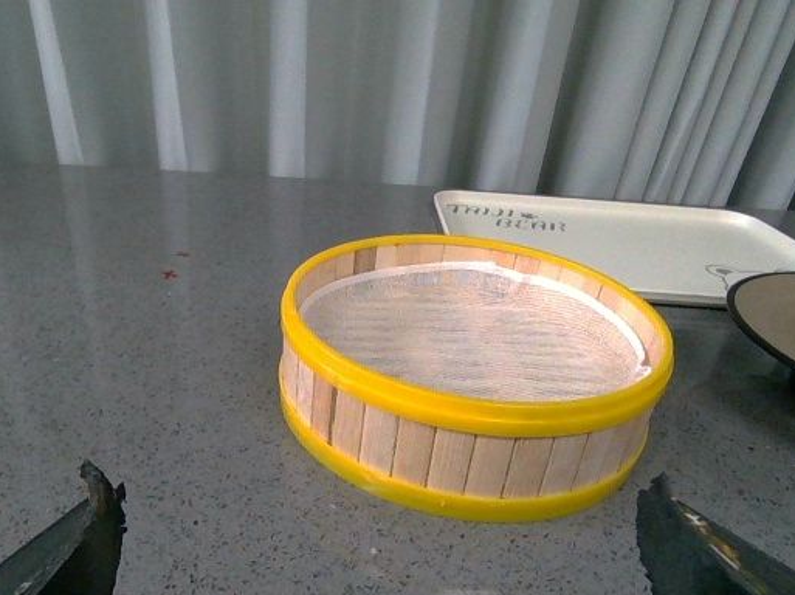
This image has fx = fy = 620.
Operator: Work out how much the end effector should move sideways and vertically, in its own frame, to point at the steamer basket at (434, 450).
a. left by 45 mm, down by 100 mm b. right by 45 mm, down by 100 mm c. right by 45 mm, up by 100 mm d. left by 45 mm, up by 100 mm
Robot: b. right by 45 mm, down by 100 mm
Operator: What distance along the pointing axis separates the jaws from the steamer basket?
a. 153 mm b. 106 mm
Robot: a. 153 mm
